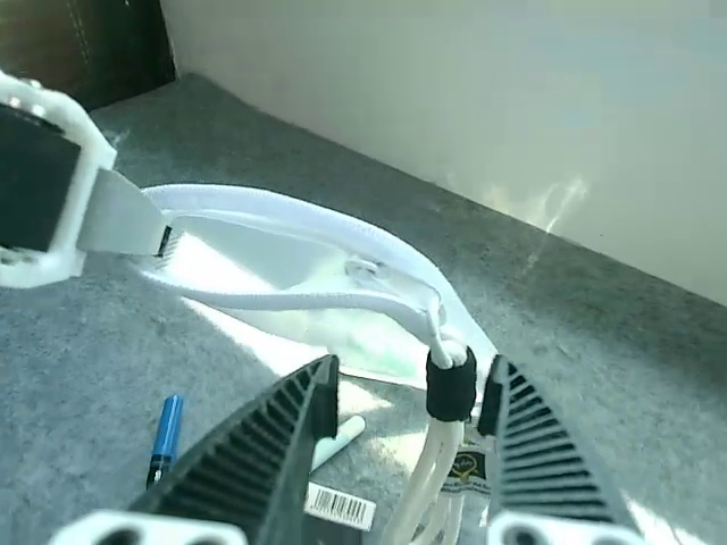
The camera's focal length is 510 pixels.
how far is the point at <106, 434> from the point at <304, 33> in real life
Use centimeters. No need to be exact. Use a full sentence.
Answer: The actual distance between the point at <304, 33> and the point at <106, 434> is close to 42 centimeters.
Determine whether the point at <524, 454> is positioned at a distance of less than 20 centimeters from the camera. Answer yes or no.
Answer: yes
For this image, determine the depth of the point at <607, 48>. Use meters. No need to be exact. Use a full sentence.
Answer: Relative to the camera, the point at <607, 48> sits at a depth of 0.37 meters.
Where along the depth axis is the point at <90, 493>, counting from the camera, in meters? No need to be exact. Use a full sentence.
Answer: The point at <90, 493> sits 0.30 meters from the camera.
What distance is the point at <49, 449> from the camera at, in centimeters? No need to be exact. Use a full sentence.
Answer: The point at <49, 449> has a depth from the camera of 32 centimeters.
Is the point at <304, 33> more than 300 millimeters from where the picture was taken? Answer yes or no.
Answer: yes
